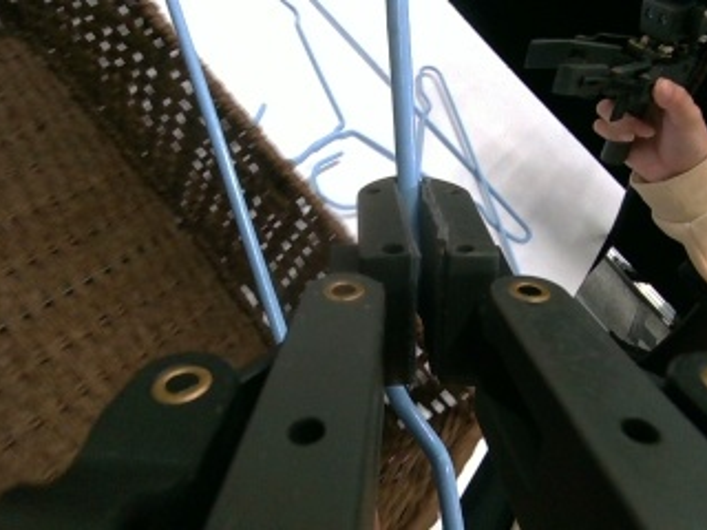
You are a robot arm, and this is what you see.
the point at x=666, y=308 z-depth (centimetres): 166.5
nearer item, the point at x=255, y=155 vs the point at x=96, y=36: point at x=255, y=155
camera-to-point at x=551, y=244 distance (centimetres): 50.9
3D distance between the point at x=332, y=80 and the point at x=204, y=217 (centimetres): 24.0
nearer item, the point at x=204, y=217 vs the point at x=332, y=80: point at x=204, y=217
